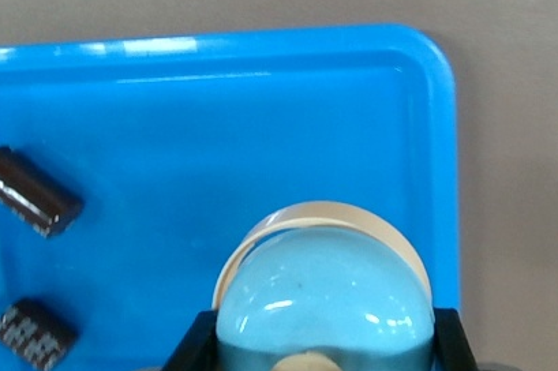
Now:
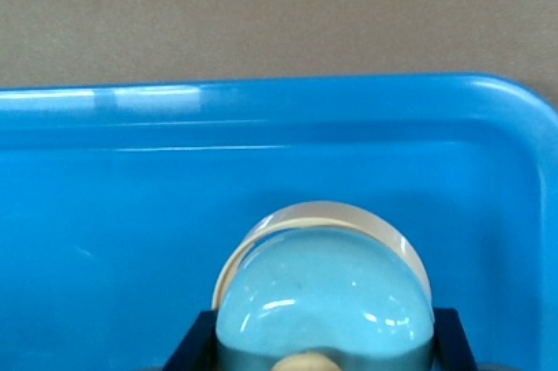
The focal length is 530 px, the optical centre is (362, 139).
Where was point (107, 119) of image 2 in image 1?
[181, 54]
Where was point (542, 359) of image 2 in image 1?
[431, 187]
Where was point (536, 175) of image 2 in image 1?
[424, 80]
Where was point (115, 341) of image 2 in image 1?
[179, 199]
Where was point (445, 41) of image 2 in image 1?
[378, 7]
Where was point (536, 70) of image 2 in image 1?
[433, 23]
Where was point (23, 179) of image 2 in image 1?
[121, 98]
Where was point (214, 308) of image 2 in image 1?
on the gripper
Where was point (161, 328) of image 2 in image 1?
[209, 189]
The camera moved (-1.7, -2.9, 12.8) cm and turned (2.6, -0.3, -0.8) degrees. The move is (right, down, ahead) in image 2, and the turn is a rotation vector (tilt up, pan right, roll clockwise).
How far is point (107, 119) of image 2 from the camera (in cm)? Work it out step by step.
Same point in image 1: (181, 54)
Lens distortion: small
Without the rotation = (181, 54) rotated by (-2.6, 0.3, 0.8) degrees = (186, 76)
Shift in x = 186 − 107 = 79 px
Pixels from centre = 186 − 362 = -176 px
Depth = (focal length × move right − pixels from centre × move ahead) / shift = (530 × (-1.7) − (-176) × 12.8) / 79 = (-901 − (-2252.8)) / 79 = 1351.8 / 79 = 17.1 cm
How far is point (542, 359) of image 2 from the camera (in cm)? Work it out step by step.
Same point in image 1: (431, 187)
Lens distortion: small
Without the rotation = (431, 187) rotated by (-2.6, 0.3, 0.8) degrees = (433, 212)
Shift in y = 212 − 359 = -147 px
Pixels from centre = 212 − 139 = 73 px
Depth = (focal length × move down − pixels from centre × move ahead) / shift = (530 × (-2.9) − 73 × 12.8) / (-147) = (-1537 − 934.4) / (-147) = -2471.4 / (-147) = 16.8 cm
